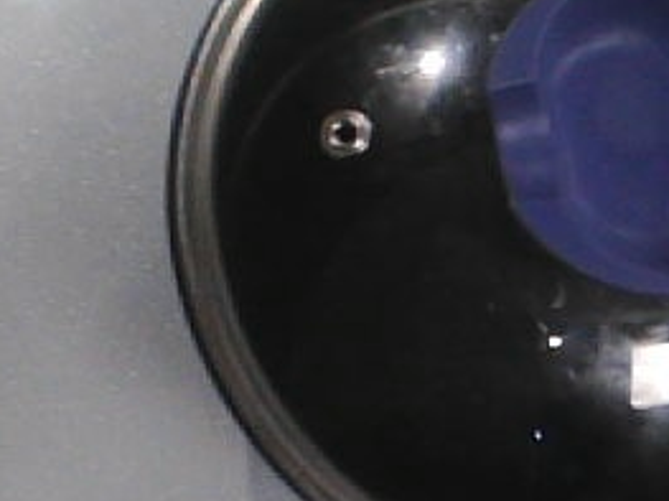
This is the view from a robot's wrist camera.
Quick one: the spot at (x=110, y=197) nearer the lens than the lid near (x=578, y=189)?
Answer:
no
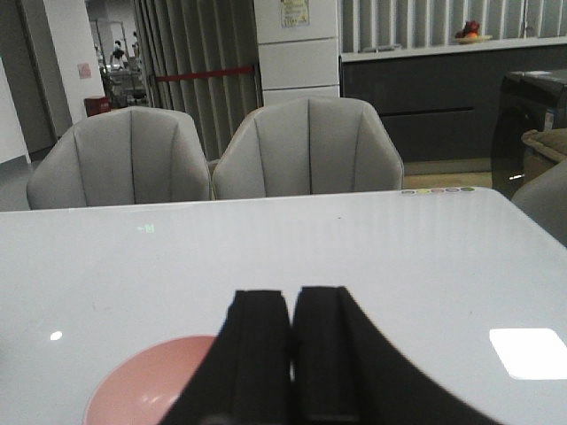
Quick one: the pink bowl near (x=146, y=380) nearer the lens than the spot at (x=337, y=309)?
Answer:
no
